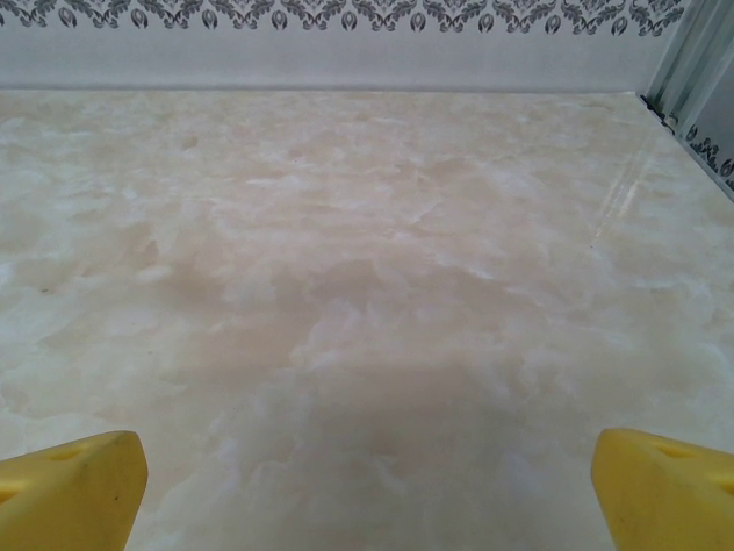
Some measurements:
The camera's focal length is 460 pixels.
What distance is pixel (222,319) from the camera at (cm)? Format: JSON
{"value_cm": 22.3}
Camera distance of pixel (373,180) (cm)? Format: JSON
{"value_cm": 30.4}
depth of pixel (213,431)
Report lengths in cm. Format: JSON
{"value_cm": 18.4}
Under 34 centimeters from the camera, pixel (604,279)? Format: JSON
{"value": true}
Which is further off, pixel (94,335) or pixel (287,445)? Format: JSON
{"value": "pixel (94,335)"}
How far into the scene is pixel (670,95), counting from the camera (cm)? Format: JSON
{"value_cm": 42.2}
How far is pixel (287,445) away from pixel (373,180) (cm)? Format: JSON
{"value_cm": 18.3}
